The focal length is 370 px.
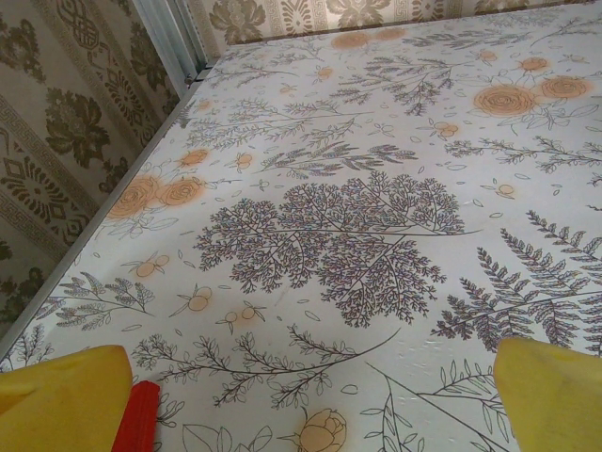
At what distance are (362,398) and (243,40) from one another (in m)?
0.431

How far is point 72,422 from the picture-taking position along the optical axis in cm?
7.4

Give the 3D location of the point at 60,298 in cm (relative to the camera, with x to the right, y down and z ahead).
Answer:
(-14.7, 4.4, 21.9)

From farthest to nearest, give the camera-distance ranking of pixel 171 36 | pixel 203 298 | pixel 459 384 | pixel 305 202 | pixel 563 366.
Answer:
pixel 171 36 > pixel 305 202 > pixel 203 298 > pixel 459 384 > pixel 563 366

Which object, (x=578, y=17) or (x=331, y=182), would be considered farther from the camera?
(x=578, y=17)

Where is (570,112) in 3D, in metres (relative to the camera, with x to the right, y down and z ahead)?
(0.176, -0.075, 0.240)

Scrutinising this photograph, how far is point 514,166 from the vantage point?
8.58 inches

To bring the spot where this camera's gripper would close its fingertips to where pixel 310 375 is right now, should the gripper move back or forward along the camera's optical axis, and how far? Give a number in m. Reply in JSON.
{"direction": "forward", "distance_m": 0.066}

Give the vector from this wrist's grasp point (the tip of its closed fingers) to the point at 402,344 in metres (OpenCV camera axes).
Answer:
(0.041, 0.017, 0.067)

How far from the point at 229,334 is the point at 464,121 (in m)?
0.209

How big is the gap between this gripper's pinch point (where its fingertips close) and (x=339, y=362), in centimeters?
7.4

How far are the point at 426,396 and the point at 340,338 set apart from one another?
43 millimetres

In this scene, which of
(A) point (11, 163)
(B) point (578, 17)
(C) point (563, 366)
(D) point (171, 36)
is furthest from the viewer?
(D) point (171, 36)

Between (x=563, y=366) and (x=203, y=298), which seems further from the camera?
(x=203, y=298)

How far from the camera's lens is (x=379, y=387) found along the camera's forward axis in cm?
15.1

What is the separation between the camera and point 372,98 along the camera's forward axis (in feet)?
0.976

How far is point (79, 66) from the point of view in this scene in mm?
332

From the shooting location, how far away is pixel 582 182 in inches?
7.87

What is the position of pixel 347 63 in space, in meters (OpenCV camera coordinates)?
(0.041, -0.155, 0.347)

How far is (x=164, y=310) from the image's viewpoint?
7.81 inches

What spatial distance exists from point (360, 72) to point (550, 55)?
0.495 feet

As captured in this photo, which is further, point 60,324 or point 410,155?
point 410,155

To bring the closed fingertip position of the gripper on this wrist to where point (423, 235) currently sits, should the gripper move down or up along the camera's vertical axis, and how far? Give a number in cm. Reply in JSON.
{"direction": "up", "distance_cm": 2.9}

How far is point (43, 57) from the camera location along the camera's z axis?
0.986 ft

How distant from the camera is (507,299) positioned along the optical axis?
0.541 ft

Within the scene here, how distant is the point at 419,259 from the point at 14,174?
11.91 inches

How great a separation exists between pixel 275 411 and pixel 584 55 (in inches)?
13.17
